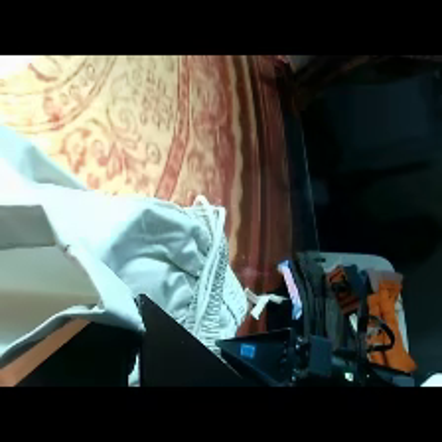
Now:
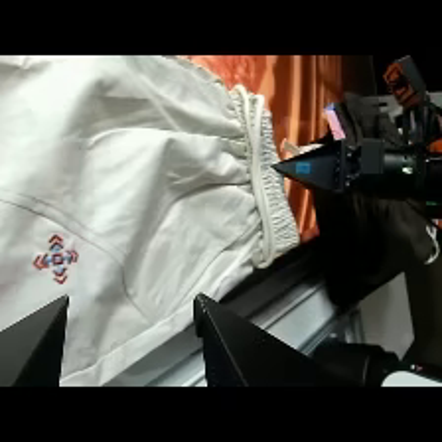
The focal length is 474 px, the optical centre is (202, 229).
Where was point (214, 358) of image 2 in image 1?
on the gripper
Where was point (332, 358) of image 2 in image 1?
out of view
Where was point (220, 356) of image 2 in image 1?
on the gripper
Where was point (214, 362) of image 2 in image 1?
on the gripper
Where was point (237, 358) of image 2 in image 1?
on the gripper
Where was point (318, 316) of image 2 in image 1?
out of view
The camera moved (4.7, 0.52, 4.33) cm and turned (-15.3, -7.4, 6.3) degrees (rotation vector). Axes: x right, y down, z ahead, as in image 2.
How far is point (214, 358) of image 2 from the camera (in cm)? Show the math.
Match in image 1: it moves with the camera, so can't triangulate
Estimated depth: about 14.0 cm
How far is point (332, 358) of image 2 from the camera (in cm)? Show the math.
Match in image 1: out of view, so can't triangulate
Estimated depth: about 60.2 cm
